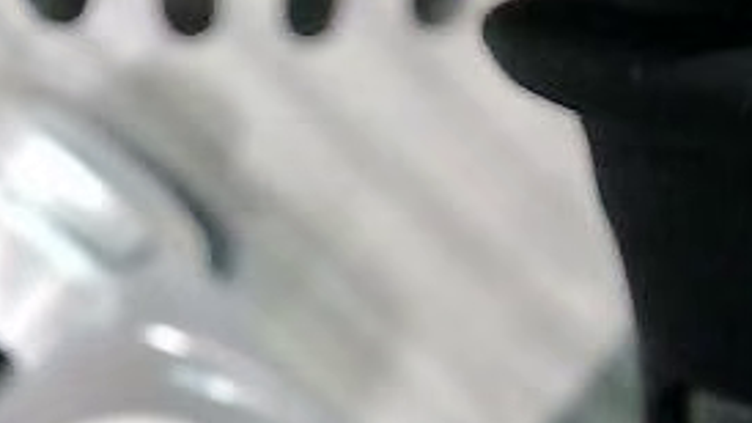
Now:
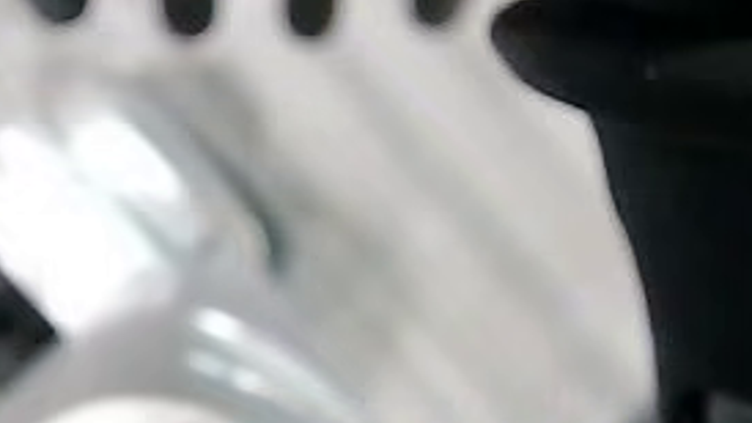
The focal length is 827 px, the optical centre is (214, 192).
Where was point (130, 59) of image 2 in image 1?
[53, 76]
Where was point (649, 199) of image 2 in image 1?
on the gripper
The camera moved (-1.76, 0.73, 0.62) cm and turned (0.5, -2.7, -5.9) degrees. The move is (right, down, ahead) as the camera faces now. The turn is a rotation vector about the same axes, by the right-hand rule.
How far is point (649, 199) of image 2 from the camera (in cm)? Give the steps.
Match in image 1: it moves with the camera, so can't triangulate
Depth ≈ 9.1 cm
